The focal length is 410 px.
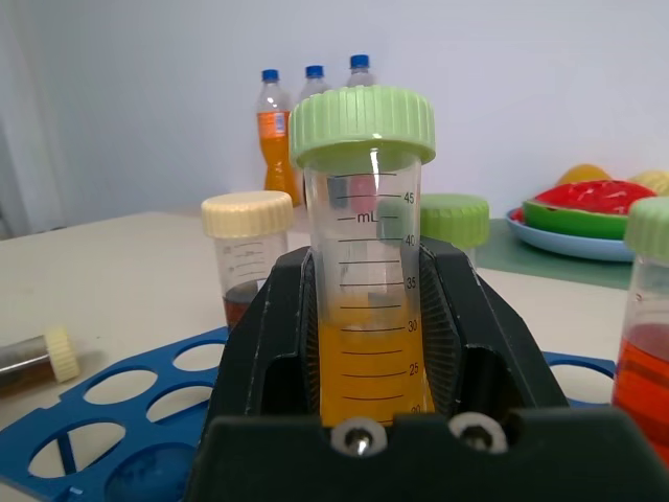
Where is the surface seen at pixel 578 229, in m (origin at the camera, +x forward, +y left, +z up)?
(0.394, -0.235, 0.020)

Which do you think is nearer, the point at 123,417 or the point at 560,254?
the point at 123,417

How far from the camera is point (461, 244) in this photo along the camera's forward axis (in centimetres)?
12.1

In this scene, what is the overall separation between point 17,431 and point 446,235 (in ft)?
0.528

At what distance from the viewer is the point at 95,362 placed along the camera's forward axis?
274mm

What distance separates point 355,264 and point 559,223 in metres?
0.384

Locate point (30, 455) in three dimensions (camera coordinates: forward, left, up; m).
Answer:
(0.133, 0.098, -0.067)

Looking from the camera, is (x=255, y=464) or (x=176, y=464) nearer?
(x=255, y=464)

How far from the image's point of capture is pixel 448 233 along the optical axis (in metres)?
0.119

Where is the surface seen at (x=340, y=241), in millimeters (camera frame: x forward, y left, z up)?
(90, -2, 2)

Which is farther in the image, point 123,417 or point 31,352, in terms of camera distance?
point 31,352

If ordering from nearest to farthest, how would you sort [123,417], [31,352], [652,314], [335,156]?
[335,156] < [652,314] < [123,417] < [31,352]

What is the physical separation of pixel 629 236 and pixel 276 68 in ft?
2.470

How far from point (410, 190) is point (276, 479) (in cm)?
6.3

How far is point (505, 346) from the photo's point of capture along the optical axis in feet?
0.213

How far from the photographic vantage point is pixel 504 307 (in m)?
0.072

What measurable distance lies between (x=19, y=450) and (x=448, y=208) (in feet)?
0.518

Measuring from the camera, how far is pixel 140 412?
0.151 metres

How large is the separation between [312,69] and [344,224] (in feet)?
2.194

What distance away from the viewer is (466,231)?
119mm

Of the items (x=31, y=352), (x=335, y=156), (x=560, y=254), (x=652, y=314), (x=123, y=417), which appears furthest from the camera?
(x=560, y=254)

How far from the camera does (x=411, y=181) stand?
0.091 meters

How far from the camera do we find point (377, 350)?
0.310 ft
